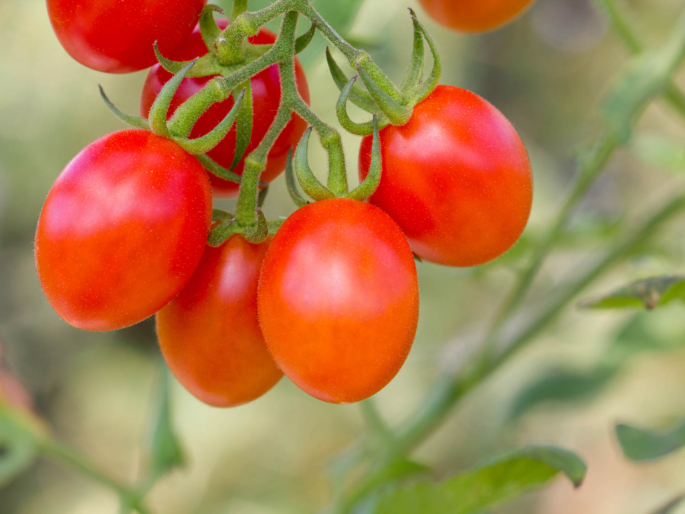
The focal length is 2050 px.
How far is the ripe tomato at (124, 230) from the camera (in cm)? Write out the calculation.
Opposite edges: (122, 130), (120, 329)
Real size: about 3.4 cm
Apparent size = sqrt((122 - 120)^2 + (329 - 130)^2) = 199 px
Depth = focal length * real size / apparent size = 2050 * 3.4 / 199 = 35.0 cm
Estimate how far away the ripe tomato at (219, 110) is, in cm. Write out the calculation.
Opposite edges: (173, 52), (283, 170)
Real size: about 3.0 cm
Apparent size = sqrt((283 - 173)^2 + (170 - 52)^2) = 161 px
Depth = focal length * real size / apparent size = 2050 * 3.0 / 161 = 38.2 cm
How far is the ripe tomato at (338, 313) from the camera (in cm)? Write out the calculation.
Opposite edges: (338, 198), (338, 403)
Real size: about 3.4 cm
Apparent size = 403 - 198 = 205 px
Depth = focal length * real size / apparent size = 2050 * 3.4 / 205 = 34.0 cm
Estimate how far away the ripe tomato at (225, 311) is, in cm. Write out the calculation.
Opposite edges: (230, 236), (230, 407)
Real size: about 3.1 cm
Apparent size = 407 - 236 = 171 px
Depth = focal length * real size / apparent size = 2050 * 3.1 / 171 = 37.2 cm
